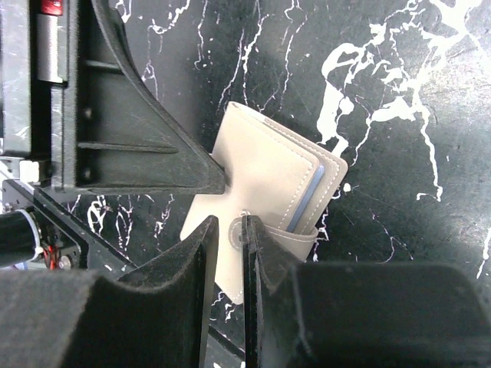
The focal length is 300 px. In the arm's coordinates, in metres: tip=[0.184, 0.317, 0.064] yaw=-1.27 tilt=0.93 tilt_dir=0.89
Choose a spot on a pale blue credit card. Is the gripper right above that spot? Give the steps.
Pale blue credit card: pixel (319, 172)
Where the gripper would land: (259, 210)
Error right in the picture ~ 0.033 m
Error up in the picture ~ 0.023 m
Picture right, in the arm's axes = (cos(yaw), sin(yaw)) = (cos(-1.27), sin(-1.27)) = (0.296, -0.955)
Picture up, in the arm's axes = (-sin(yaw), cos(yaw)) = (0.955, 0.296)
Move = error right * picture right + error up * picture up = 0.033 * (0.296, -0.955) + 0.023 * (0.955, 0.296) = (0.032, -0.025) m
New position = tip + move = (0.184, 0.317) + (0.032, -0.025) = (0.216, 0.292) m
Distance to move = sqrt(0.032**2 + (-0.025)**2) = 0.041 m
Lined up (within 0.02 m)? 0.041 >= 0.02, so no
